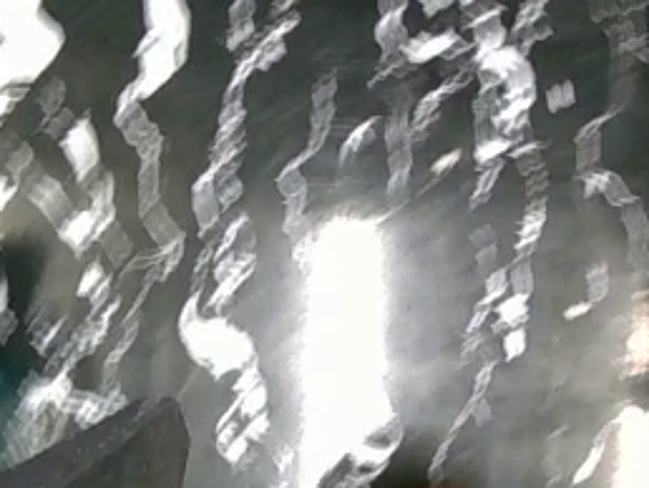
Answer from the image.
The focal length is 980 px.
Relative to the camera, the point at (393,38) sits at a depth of 41.3 cm.
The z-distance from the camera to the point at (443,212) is 42.0 cm.
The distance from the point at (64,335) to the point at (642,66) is 27.2 cm.
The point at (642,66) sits 43.2 cm from the camera.
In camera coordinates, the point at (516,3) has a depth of 42.1 cm.
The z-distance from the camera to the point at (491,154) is 42.2 cm.
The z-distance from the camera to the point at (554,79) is 42.5 cm.
